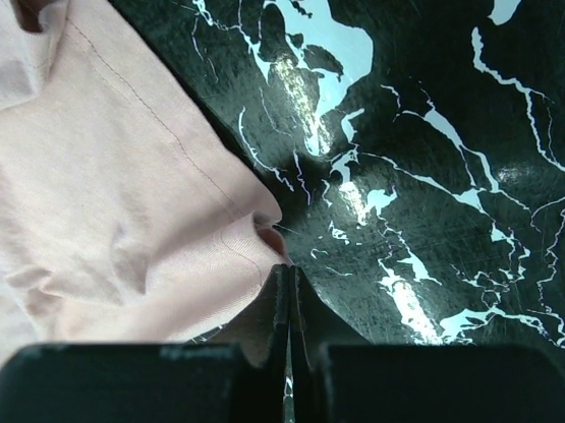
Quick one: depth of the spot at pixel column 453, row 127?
Depth: 13.3 cm.
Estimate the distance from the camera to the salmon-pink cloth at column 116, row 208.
21.2 cm.
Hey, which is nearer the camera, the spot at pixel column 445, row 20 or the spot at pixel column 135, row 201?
The spot at pixel column 445, row 20 is closer.
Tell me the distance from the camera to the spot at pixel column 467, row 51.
Estimated at 11.9 cm.
